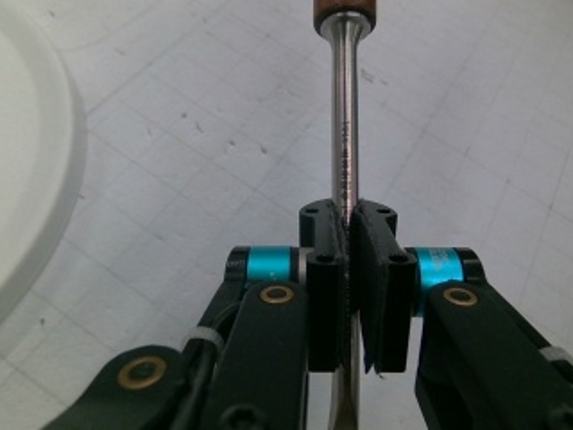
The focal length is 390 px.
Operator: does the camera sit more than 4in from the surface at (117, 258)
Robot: Yes.
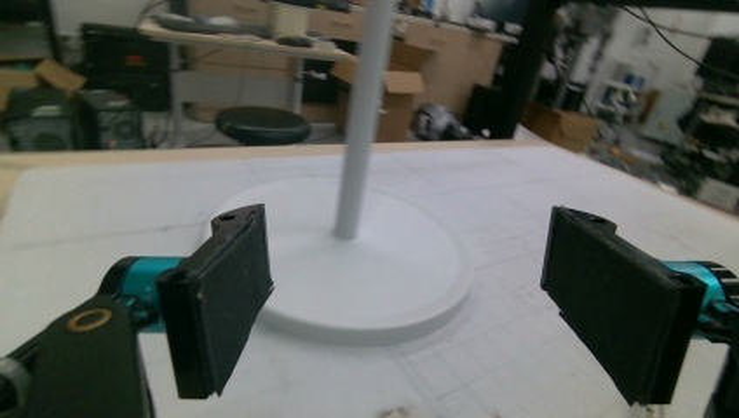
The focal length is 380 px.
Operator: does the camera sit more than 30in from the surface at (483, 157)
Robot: No.
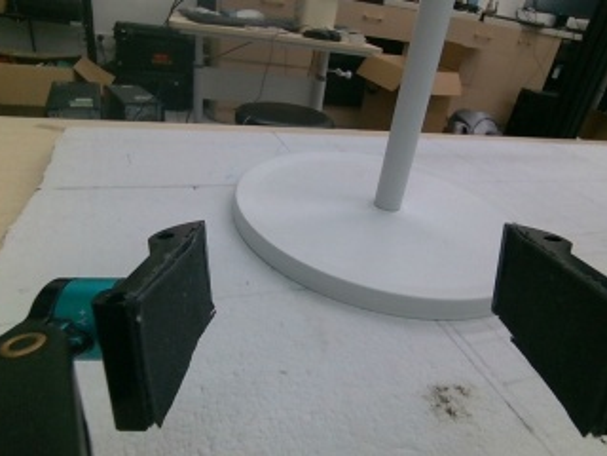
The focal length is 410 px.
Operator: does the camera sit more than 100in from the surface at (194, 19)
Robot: No.
